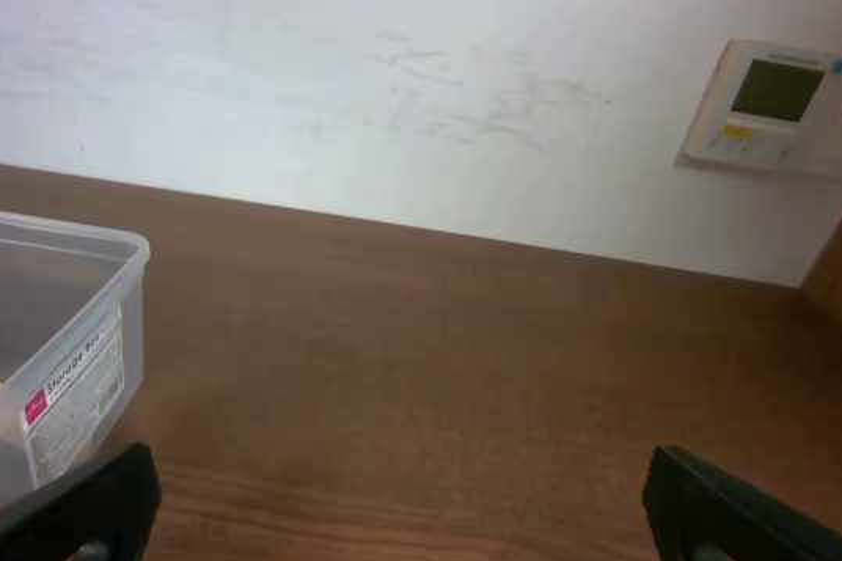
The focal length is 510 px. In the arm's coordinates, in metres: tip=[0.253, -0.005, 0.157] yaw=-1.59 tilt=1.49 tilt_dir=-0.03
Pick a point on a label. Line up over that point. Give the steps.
Label: pixel (71, 403)
Going straight down, the gripper lands: below the image
Gap right in the image: about -0.138 m
Gap up in the image: about 0.111 m
Image right, in the arm's axes = (cos(yaw), sin(yaw)) = (cos(-1.59), sin(-1.59)) = (-0.019, -1.000)
Image up, in the arm's axes = (-sin(yaw), cos(yaw)) = (1.000, -0.019)
Move = gap right * image right + gap up * image up = -0.138 * (-0.019, -1.000) + 0.111 * (1.000, -0.019) = (0.114, 0.136) m
Goal = tip + move = (0.253, -0.005) + (0.114, 0.136) = (0.367, 0.131) m
Length of the move = sqrt(0.114^2 + 0.136^2) = 0.177 m
Lined up before moving (within 0.02 m)? 0.177 >= 0.02, so no
